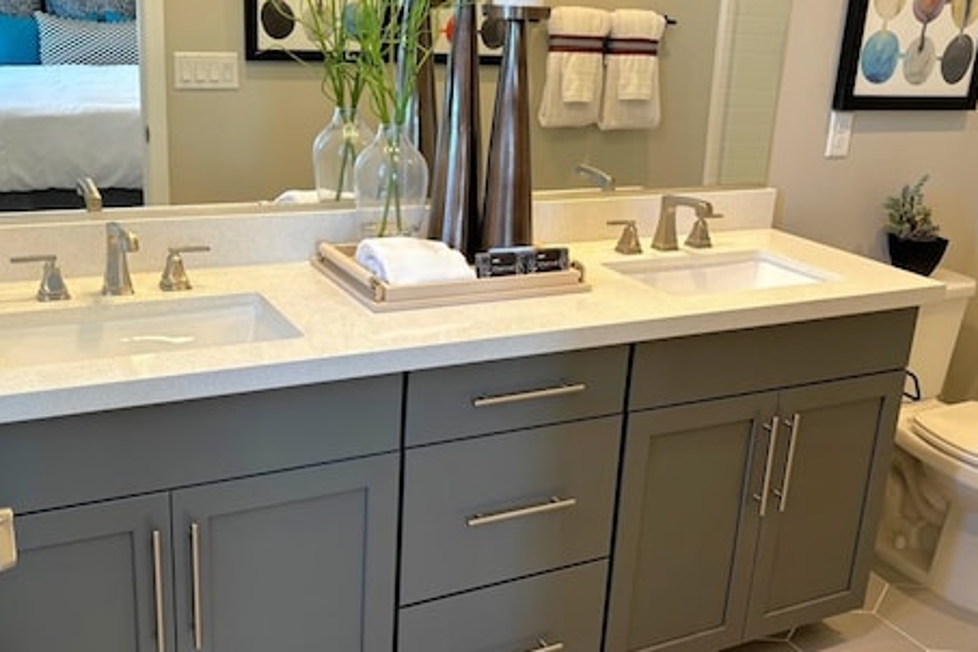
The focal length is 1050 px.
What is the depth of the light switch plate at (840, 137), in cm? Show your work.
Endpoints: (841, 112), (836, 158)
Physical span ≈ 12.2 cm
Span in pixels = √((841 - 836)² + (158 - 112)²) = 46 px
Depth = focal length · physical span / span in pixels = 1050 · 12.2 / 46 = 278.5 cm
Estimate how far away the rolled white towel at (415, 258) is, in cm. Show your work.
Endpoints: (356, 261), (468, 262)
Physical span ≈ 20.2 cm
Span in pixels = √((468 - 356)² + (262 - 261)²) = 112 px
Depth = focal length · physical span / span in pixels = 1050 · 20.2 / 112 = 189.4 cm
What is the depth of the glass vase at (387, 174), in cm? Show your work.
Endpoints: (392, 125), (392, 235)
Physical span ≈ 22.3 cm
Span in pixels = 235 - 125 = 110 px
Depth = focal length · physical span / span in pixels = 1050 · 22.3 / 110 = 212.9 cm
